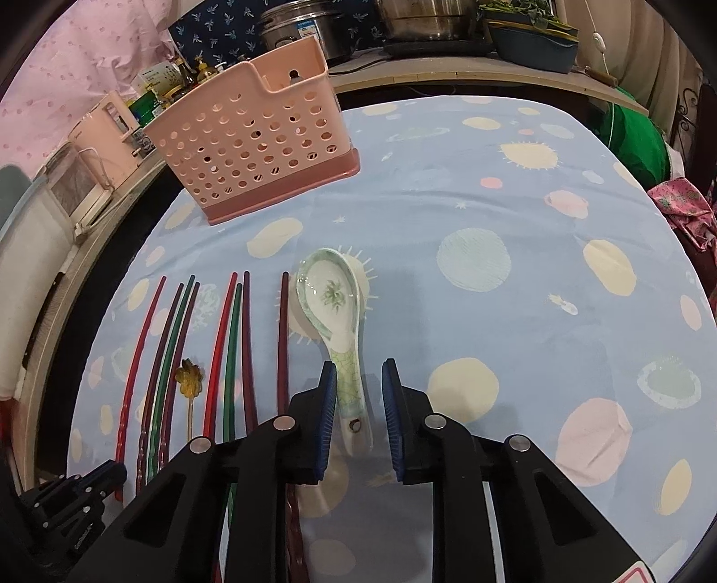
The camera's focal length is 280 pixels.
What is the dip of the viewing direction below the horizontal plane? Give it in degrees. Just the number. 52
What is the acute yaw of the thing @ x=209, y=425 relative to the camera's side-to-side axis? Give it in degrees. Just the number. 87
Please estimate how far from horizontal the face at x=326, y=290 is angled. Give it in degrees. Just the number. 11
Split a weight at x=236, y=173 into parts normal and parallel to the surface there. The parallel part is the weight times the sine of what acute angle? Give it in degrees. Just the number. 89
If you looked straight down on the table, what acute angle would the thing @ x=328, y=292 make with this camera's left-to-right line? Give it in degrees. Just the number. 71
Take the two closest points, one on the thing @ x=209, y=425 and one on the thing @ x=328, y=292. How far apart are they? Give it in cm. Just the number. 6.5
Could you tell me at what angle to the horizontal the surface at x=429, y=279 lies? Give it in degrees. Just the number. 0
